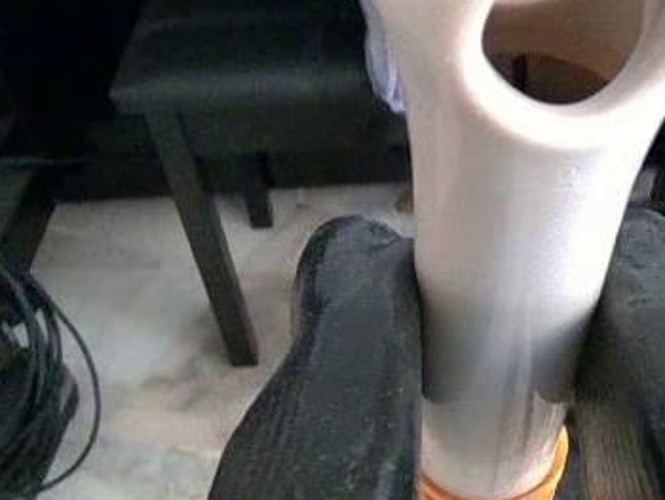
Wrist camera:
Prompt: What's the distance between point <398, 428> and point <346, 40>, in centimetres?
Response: About 64.4 cm.

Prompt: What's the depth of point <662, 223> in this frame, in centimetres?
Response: About 8.8 cm.

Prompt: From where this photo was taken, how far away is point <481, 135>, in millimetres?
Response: About 63 mm.

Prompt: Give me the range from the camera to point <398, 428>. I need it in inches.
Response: About 2.5 in.

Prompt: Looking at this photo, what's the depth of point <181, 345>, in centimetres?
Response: About 102.6 cm.

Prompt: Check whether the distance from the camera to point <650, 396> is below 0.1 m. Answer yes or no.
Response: Yes.

